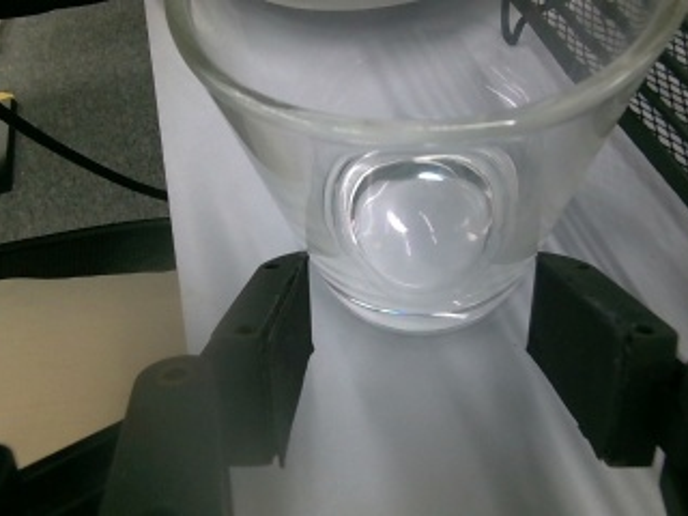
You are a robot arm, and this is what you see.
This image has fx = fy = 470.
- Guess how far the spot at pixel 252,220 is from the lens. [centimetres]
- ~15.3 cm
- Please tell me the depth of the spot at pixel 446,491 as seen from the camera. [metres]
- ~0.109 m
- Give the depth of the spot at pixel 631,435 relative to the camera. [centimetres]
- ~6.8 cm
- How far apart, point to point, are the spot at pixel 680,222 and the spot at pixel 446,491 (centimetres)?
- ~10.1 cm
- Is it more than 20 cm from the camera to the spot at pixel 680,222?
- no
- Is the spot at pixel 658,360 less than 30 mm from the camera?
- no
